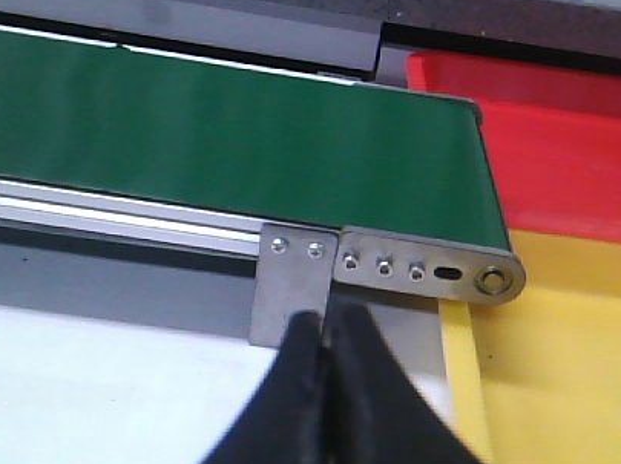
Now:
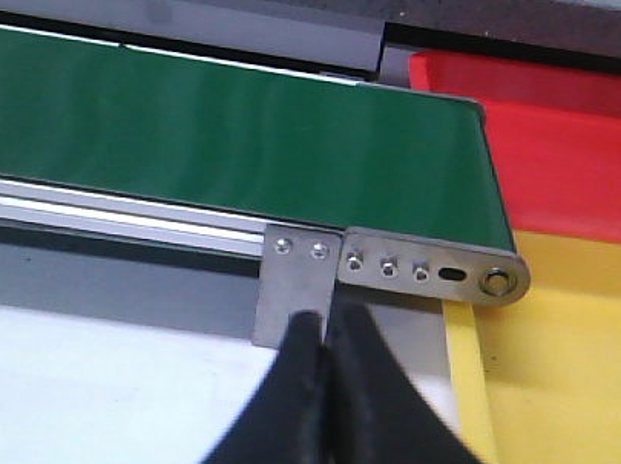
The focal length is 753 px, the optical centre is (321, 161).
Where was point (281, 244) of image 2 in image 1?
[277, 243]
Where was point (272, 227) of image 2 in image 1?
[268, 226]
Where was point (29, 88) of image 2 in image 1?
[27, 88]
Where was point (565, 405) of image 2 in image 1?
[561, 403]
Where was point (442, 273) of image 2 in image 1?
[437, 272]
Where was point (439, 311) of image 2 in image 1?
[435, 310]
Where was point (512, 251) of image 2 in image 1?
[508, 251]
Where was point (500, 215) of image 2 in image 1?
[496, 214]
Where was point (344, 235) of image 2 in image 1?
[340, 234]
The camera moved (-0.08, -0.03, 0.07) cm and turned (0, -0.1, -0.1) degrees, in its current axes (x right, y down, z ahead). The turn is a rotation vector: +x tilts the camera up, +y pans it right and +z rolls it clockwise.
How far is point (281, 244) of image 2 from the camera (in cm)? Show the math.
In image 1: (277, 243)
Lens distortion: small
With the camera's turn undone = (277, 243) rotated by (0, 0.1, 0.1) degrees = (278, 243)
Shift in x = 278 − 281 = -3 px, too small to triangulate
Depth ≈ 32.1 cm
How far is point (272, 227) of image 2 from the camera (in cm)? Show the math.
In image 1: (268, 226)
Lens distortion: small
With the camera's turn undone = (268, 226) rotated by (0, 0.1, 0.1) degrees = (269, 226)
Shift in x = 269 − 272 = -3 px, too small to triangulate
Depth ≈ 31.8 cm
